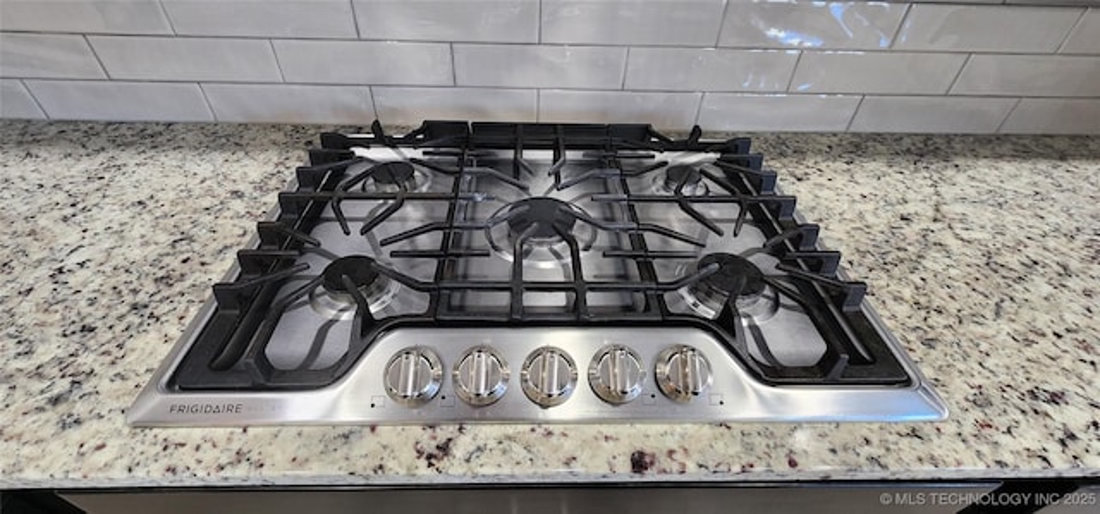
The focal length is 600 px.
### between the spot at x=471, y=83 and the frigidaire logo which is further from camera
The more distant is the spot at x=471, y=83.

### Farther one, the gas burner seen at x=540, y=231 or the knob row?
The gas burner sits farther back.

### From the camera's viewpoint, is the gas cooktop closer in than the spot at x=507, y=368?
nope

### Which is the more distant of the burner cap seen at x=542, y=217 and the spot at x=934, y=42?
the spot at x=934, y=42

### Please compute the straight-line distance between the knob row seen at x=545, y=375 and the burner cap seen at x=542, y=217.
Somewhere around 24.9 cm.

